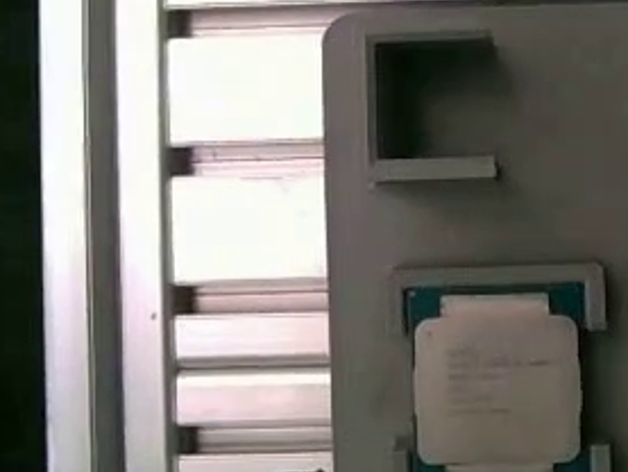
How far do you reckon the surface at (549, 264) is from the surface at (51, 153) in inches?
5.8
how much behind the surface at (463, 343) is the surface at (51, 153)
Use inches.
1.6
What's the distance between the surface at (547, 26) and the surface at (37, 357) in inches?
41.2
Given the surface at (155, 57) and the surface at (37, 357), return the one closer to the camera.
surface at (155, 57)
The surface at (549, 264) is how far from the camera in inches?
9.6
Estimate the distance from the camera to the surface at (547, 26). Use inches.
9.5
For this image, determine the depth of the surface at (404, 164). Use inches.
8.3
